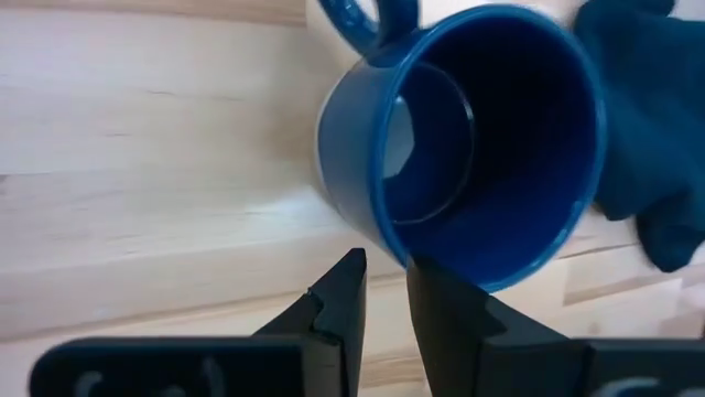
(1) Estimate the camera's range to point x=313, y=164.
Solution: 208 millimetres.
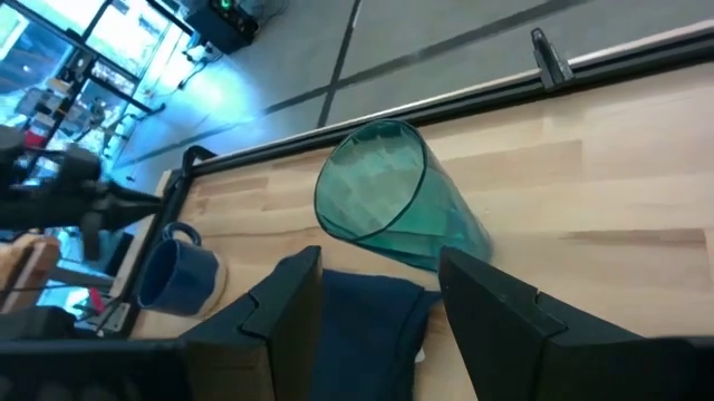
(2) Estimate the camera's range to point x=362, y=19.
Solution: 2384 millimetres.
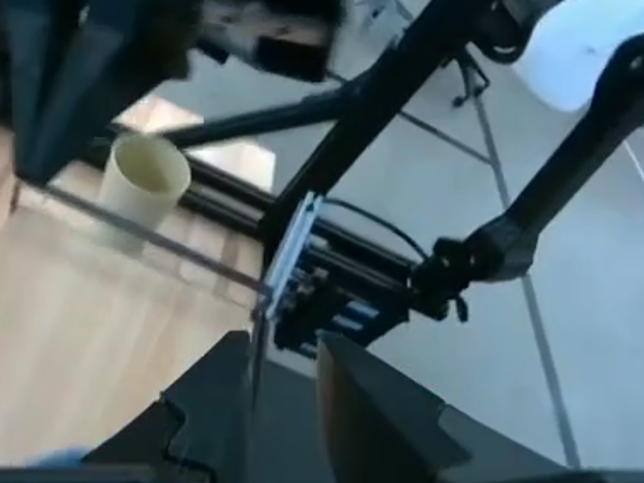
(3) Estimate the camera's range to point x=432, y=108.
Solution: 3615 millimetres.
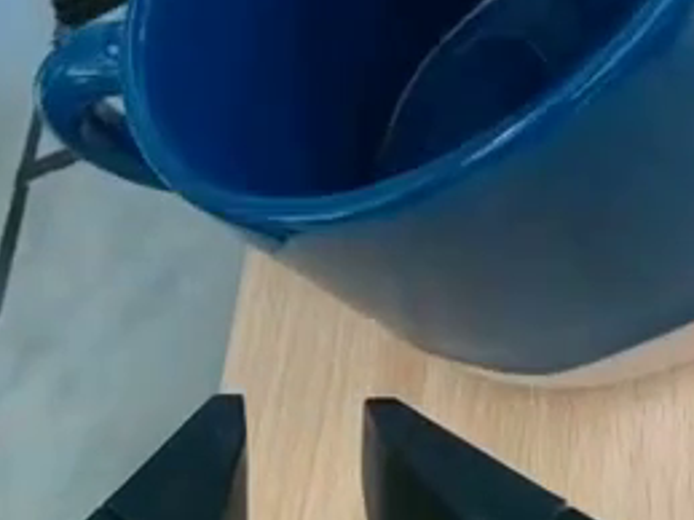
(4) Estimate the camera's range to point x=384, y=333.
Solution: 206 millimetres.
